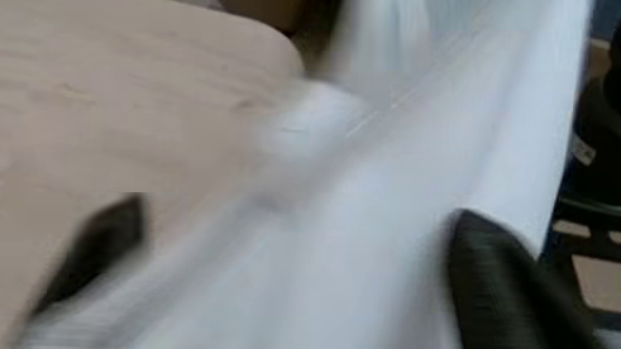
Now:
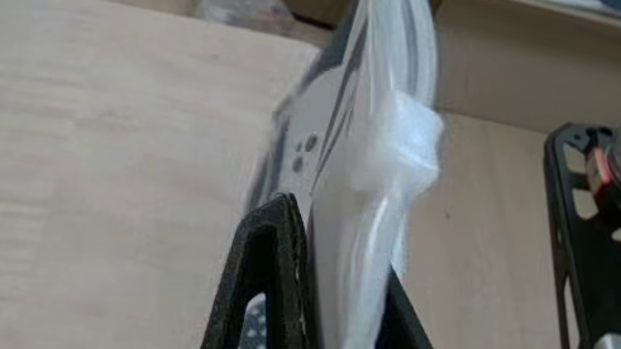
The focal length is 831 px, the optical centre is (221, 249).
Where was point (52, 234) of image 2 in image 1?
[9, 208]
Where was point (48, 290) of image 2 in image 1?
[6, 265]
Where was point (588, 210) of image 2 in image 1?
hidden
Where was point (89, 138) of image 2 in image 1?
[45, 111]
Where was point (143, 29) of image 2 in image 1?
[98, 4]
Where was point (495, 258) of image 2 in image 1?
hidden
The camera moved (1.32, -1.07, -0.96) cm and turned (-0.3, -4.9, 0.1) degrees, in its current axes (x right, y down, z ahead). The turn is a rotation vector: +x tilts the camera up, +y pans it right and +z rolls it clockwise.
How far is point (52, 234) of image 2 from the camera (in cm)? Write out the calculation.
Same point in image 1: (9, 208)
Lens distortion: small
With the camera's turn undone = (9, 208) rotated by (0.3, 4.9, -0.1) degrees = (83, 205)
Parallax in x = 83 − 52 = 31 px
Pixels from centre = 83 − 221 = -138 px
Depth = (focal length × move right − pixels from centre × move ahead) ÷ parallax = (831 × 1.32 − (-138) × (-0.96)) ÷ 31 = (1096.92 − 132.48) ÷ 31 = 964.44 ÷ 31 = 31.1 cm
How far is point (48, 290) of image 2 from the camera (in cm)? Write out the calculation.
Same point in image 1: (6, 265)
Lens distortion: small
With the camera's turn undone = (6, 265) rotated by (0.3, 4.9, -0.1) degrees = (80, 261)
Parallax in x = 80 − 48 = 32 px
Pixels from centre = 80 − 221 = -141 px
Depth = (focal length × move right − pixels from centre × move ahead) ÷ parallax = (831 × 1.32 − (-141) × (-0.96)) ÷ 32 = (1096.92 − 135.36) ÷ 32 = 961.56 ÷ 32 = 30.0 cm
